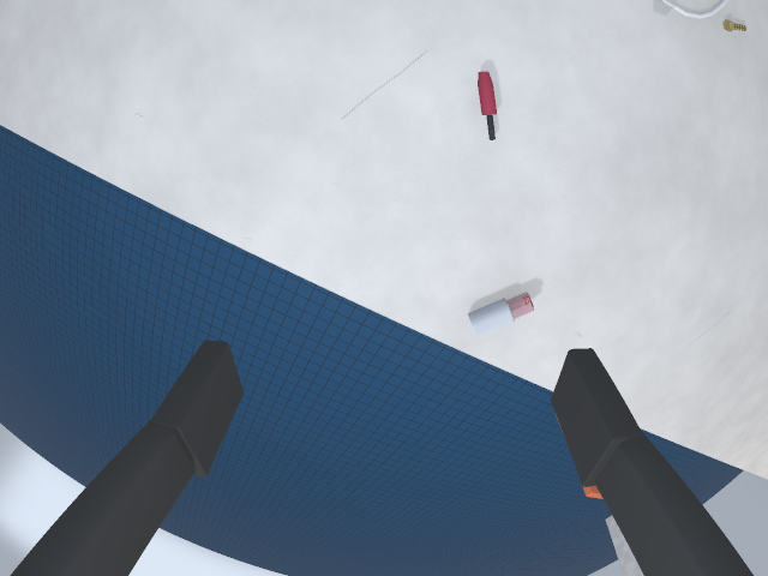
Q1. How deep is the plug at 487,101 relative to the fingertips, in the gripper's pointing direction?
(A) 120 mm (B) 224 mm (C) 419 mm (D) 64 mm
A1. A

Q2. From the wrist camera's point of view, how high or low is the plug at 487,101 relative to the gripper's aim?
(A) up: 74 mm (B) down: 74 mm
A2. A

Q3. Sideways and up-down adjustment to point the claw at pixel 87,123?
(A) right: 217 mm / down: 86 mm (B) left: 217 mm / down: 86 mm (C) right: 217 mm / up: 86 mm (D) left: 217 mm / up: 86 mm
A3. D

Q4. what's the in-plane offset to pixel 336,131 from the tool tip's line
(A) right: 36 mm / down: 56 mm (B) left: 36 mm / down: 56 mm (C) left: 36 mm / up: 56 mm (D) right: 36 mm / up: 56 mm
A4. C

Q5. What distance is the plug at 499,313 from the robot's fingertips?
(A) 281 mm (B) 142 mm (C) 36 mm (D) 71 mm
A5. B

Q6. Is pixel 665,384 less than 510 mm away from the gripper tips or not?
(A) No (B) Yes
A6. B

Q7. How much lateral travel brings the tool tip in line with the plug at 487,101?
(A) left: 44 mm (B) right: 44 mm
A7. B

